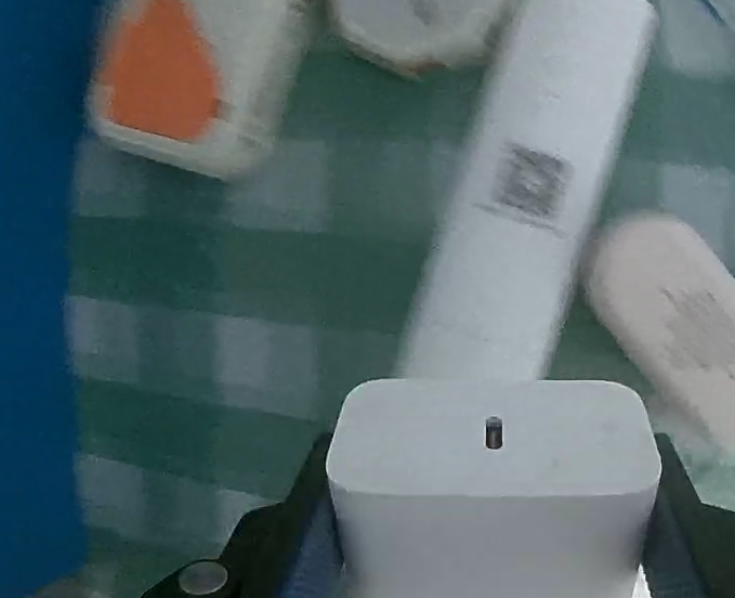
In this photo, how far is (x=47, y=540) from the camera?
8.87 inches

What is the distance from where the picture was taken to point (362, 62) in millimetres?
209

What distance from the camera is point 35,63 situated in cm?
20.8

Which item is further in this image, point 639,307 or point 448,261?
point 448,261

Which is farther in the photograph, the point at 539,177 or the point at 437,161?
the point at 437,161

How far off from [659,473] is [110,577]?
230mm

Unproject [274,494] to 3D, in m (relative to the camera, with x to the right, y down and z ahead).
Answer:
(-0.033, 0.066, 0.221)

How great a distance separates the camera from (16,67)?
200 millimetres

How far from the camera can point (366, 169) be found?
20.9 cm

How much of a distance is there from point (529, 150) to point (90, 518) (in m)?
0.21

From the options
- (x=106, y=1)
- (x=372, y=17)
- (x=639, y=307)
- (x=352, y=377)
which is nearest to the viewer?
(x=639, y=307)

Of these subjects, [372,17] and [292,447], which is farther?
[292,447]

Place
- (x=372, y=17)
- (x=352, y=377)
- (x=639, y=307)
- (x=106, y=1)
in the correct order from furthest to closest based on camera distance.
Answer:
(x=106, y=1), (x=352, y=377), (x=372, y=17), (x=639, y=307)

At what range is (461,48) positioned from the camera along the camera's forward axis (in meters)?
0.18

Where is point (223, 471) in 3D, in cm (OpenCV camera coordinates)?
(-5.2, 6.0, 22.6)

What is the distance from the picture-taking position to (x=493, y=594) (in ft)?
0.34

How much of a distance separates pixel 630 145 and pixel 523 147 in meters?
0.04

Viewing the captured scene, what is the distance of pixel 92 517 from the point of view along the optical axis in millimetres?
244

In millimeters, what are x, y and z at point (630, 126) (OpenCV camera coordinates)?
(78, -52, 186)

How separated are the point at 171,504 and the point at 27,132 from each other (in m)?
0.14

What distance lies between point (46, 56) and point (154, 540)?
7.10 inches

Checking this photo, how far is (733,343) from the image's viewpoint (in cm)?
15.5

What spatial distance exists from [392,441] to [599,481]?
3.3cm
